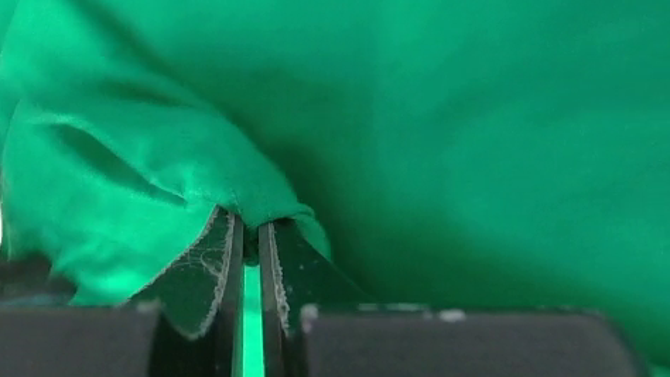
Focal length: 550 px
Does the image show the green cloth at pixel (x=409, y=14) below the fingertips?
No
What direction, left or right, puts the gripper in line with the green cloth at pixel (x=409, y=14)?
Right
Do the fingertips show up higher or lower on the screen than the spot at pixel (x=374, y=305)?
Higher
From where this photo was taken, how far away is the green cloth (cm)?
Around 14.1 cm
